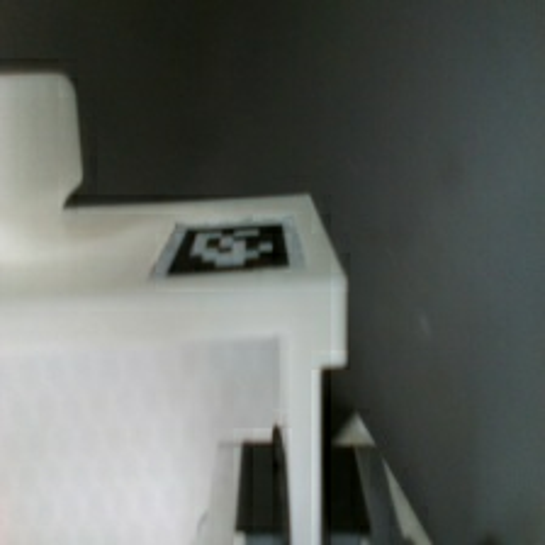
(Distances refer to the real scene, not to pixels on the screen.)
the point at (468,302)–the point at (482,120) distance - 4.7 centimetres
the point at (473,210) camera range - 16.6 centimetres
the point at (366,290) camera distance - 17.4 centimetres
the point at (524,220) distance from lens - 16.7 centimetres
3D dist the point at (366,290) to the point at (524,220) - 6.9 centimetres
depth at the point at (468,302) - 17.6 centimetres
farther from viewpoint the point at (458,492) vs the point at (482,120) - The point at (458,492)
the point at (461,521) depth (from camera) - 20.5 centimetres
